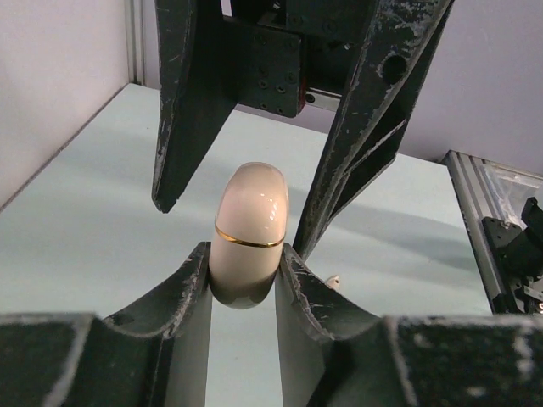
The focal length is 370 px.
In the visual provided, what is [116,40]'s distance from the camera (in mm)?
686

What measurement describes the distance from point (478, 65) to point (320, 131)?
0.32 m

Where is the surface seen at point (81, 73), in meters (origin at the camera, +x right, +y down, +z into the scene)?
(-0.321, -0.220, 0.597)

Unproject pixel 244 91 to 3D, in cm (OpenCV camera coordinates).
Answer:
(-1.5, -6.0, 19.5)

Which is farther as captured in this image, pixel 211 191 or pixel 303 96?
pixel 211 191

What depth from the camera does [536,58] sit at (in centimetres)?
68.7

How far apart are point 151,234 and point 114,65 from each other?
0.40 meters

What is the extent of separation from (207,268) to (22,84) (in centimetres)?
50.1

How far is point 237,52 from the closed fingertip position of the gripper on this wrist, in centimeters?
9.7

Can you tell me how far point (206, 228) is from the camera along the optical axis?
20.97 inches

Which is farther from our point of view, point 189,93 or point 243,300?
point 189,93

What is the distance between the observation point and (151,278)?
455mm

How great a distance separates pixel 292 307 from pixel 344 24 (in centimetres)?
11.6

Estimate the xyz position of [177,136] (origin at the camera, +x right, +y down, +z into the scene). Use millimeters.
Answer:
(-41, -29, 157)

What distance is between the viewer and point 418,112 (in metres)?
0.79

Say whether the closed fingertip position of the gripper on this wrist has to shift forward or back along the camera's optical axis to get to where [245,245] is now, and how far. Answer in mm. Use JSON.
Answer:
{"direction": "back", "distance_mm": 44}

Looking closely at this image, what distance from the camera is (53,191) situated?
1.690ft

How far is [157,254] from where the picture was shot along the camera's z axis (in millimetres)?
483

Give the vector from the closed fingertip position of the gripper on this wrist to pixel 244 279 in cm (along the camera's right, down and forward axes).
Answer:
(0.2, 0.4, -3.9)

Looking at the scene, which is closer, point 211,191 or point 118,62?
point 211,191

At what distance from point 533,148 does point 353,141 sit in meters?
0.86

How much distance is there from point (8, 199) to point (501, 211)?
2.746ft

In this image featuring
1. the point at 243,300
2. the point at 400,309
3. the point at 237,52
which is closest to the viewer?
the point at 243,300

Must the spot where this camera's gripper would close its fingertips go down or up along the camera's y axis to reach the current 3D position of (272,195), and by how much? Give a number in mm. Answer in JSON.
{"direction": "up", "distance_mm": 22}

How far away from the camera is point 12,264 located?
425 millimetres

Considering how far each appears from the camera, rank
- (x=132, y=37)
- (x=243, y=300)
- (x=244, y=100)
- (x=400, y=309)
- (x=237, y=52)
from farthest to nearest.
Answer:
(x=132, y=37)
(x=400, y=309)
(x=244, y=100)
(x=237, y=52)
(x=243, y=300)

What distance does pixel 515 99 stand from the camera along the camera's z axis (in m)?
0.74
